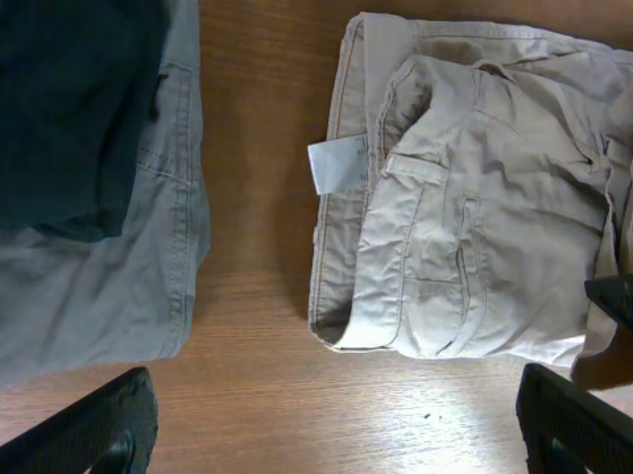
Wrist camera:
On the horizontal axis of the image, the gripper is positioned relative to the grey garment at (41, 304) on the right.
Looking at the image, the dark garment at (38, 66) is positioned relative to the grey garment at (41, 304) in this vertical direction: up.
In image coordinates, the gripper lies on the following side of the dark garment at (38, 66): right.
